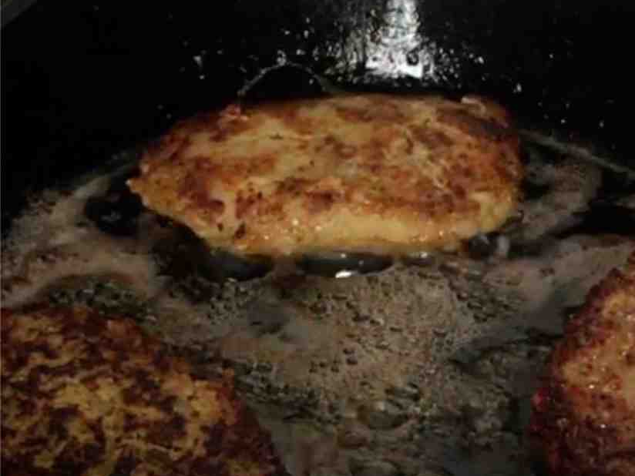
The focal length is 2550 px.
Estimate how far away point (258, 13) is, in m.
0.733
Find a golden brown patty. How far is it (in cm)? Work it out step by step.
Location: (337, 174)
Endpoints: (129, 182), (520, 169)
Size in the image = √((520 − 129)² + (182 − 169)²) = 391 px
Real size ≈ 10.8 cm
Depth = focal length × real size / size in the image = 2550 × 10.8 / 391 = 70.4 cm
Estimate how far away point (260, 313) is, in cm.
68.4
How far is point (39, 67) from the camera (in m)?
0.709
